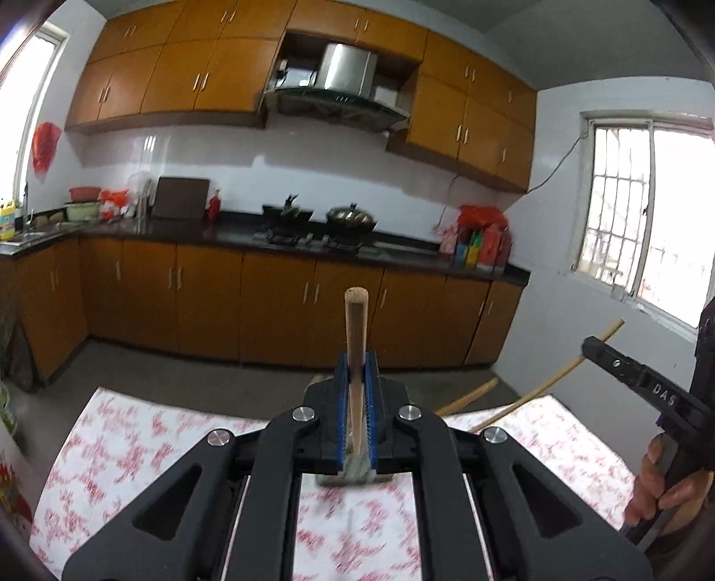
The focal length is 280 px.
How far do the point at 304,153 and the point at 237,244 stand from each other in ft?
2.844

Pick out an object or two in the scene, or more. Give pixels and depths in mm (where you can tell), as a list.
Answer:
- slanted chopstick (554, 380)
- window (647, 223)
- green perforated basket (352, 473): 348 mm
- upright wooden chopstick (356, 313): 99 mm

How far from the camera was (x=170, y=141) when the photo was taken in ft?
4.677

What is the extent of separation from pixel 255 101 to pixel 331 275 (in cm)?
110.2

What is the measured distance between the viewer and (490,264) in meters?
1.916

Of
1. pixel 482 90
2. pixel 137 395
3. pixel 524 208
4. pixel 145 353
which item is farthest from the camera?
pixel 524 208

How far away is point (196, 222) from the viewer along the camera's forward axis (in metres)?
1.545

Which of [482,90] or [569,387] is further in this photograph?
[482,90]

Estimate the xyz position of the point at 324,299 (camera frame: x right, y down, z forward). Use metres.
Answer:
(-0.174, 0.050, 1.488)

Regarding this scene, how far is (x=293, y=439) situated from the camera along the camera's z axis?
0.063 meters

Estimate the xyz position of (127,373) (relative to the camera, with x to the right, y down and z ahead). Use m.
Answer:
(-1.310, 0.476, 1.110)

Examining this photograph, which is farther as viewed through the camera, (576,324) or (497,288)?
(497,288)

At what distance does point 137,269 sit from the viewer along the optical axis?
3.798ft

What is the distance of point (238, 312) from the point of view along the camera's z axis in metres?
1.396

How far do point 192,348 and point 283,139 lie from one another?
1476 mm

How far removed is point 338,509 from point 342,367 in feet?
1.174

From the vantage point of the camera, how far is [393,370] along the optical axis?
1.845m

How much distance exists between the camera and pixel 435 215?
208.2 centimetres
